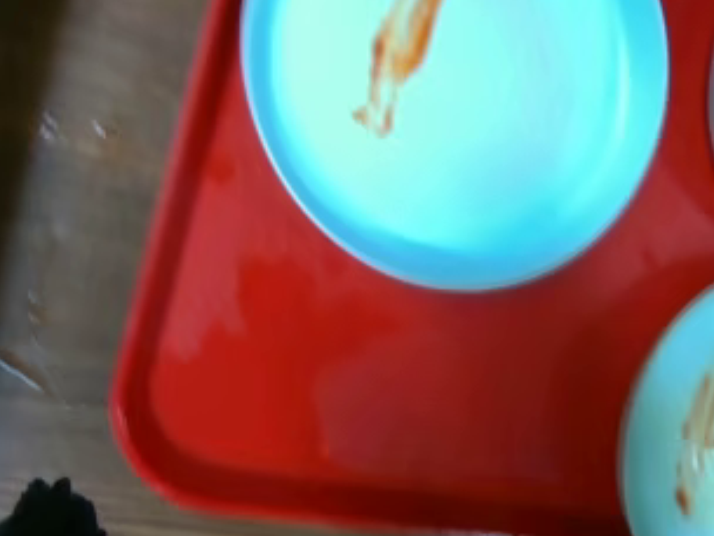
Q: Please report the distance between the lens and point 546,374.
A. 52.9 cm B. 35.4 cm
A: B.
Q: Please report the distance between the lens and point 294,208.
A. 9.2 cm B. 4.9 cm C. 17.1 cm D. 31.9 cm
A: D.
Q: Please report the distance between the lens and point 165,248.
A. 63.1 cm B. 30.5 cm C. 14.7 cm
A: B.
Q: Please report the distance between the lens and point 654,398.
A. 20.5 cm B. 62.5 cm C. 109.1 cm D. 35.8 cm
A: D.
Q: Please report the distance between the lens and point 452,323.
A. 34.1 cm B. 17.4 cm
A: A.
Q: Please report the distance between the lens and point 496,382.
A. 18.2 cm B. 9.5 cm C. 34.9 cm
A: C.
